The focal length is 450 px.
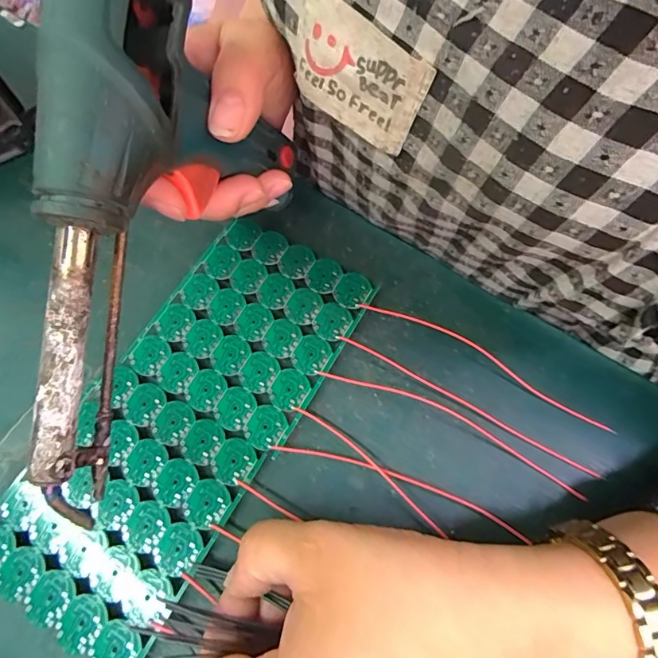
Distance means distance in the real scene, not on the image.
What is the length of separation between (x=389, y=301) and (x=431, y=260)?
3.6 centimetres

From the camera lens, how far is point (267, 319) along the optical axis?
0.244 meters

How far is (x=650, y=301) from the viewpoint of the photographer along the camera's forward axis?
0.516 feet

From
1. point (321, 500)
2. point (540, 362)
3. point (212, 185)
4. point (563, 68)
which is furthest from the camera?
point (540, 362)

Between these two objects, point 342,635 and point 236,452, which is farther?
point 236,452

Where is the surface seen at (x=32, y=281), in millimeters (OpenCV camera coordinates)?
(-178, -29, 266)

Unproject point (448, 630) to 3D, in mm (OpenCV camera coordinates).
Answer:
(36, 90, 139)

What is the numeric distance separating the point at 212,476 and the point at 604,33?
21.3 cm

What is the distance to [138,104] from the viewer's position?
0.136m

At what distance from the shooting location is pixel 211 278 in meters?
0.253

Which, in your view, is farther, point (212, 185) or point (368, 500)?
point (368, 500)

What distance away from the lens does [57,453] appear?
0.462 feet

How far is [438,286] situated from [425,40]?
0.456 ft

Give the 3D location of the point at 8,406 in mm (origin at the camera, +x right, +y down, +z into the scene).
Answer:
(-169, 41, 235)

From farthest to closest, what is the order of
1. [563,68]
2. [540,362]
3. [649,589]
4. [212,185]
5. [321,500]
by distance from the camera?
1. [540,362]
2. [321,500]
3. [212,185]
4. [649,589]
5. [563,68]

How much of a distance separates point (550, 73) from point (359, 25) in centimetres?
6.8

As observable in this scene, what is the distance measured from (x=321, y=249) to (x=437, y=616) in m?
0.191

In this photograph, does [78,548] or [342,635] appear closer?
[342,635]

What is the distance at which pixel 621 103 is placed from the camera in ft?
0.375

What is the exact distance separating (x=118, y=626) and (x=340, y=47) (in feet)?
0.808

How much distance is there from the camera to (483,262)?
0.219m

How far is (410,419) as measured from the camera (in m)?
0.233

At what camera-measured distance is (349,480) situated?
0.221 meters
